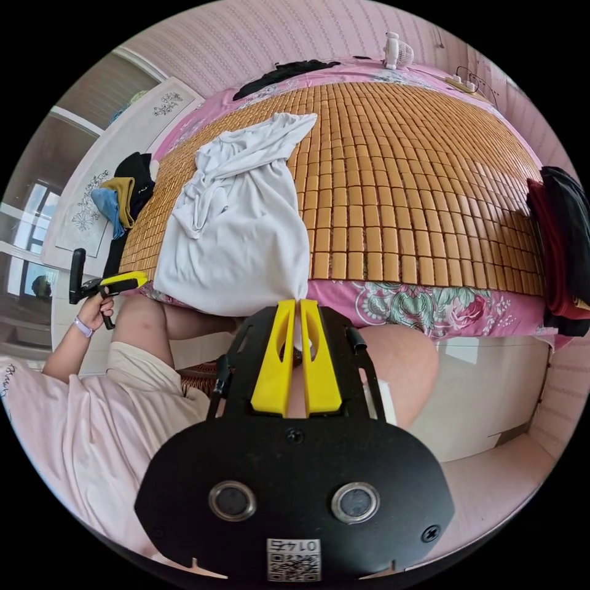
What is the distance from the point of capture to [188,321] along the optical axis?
0.63 m

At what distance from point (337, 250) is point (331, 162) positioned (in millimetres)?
209

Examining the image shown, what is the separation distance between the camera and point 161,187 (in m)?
0.56

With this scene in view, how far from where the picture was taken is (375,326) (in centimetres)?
23.8

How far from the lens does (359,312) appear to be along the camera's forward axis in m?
0.25

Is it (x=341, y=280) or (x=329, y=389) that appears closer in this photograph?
(x=329, y=389)

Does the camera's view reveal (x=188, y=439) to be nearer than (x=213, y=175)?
Yes

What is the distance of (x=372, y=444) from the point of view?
0.130 feet

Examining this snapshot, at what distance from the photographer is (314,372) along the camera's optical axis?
70 millimetres

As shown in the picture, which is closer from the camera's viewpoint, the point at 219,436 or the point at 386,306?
the point at 219,436

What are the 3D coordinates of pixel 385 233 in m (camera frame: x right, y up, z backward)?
(0.137, 0.103, -0.230)

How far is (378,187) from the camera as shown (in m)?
0.24

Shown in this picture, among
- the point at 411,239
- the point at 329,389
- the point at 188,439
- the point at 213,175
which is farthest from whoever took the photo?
the point at 213,175

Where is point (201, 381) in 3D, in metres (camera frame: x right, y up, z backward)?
(-0.213, -0.182, -0.329)

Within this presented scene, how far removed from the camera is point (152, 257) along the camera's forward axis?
0.44m

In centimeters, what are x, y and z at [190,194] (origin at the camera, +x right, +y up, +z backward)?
(-29.2, 29.5, -37.0)

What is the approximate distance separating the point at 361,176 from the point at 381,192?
0.05m

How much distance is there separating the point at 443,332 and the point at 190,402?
46.9 cm

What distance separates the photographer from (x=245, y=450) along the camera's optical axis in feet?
0.13

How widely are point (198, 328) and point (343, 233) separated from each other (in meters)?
0.70

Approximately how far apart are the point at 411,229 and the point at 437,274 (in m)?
0.08

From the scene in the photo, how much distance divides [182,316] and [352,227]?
2.191ft

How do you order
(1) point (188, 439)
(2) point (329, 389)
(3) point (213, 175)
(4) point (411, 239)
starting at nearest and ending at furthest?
(1) point (188, 439) → (2) point (329, 389) → (4) point (411, 239) → (3) point (213, 175)
